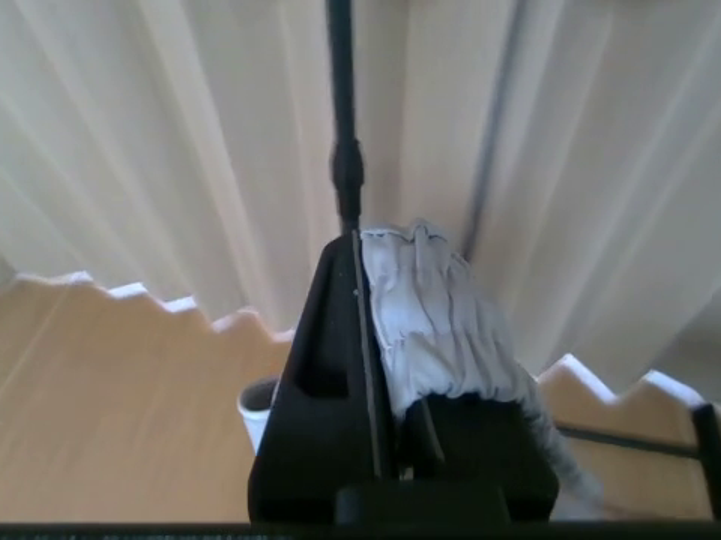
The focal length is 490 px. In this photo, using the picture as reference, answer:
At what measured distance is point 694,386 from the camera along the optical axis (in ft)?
3.75

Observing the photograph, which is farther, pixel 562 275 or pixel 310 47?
pixel 562 275

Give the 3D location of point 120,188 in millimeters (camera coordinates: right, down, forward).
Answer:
(-497, -170, 986)

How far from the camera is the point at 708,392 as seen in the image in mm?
1142

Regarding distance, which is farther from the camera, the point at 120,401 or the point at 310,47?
the point at 120,401

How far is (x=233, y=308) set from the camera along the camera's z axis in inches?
52.19

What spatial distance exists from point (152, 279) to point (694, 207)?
118.4cm

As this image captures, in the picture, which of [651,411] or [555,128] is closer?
[555,128]

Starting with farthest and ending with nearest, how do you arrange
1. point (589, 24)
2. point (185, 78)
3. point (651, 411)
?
point (651, 411) → point (185, 78) → point (589, 24)

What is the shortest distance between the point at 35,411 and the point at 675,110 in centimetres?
148.8

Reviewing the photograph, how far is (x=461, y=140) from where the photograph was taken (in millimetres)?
716

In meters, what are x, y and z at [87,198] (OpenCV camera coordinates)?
(-0.596, -0.156, 1.033)

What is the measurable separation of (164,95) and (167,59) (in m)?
0.07

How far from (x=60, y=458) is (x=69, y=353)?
28.9 centimetres

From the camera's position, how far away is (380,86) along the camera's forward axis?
702mm

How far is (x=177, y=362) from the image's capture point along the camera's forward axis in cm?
128.0

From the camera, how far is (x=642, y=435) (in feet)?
3.73

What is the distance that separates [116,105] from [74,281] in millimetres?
816

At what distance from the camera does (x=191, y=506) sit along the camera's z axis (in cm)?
107.3

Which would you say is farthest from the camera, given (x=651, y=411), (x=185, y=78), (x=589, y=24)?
(x=651, y=411)

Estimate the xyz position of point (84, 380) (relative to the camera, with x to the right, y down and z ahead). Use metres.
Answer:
(-0.737, 0.295, 1.262)

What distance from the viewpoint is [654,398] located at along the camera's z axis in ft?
3.88

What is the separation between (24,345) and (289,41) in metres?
1.21
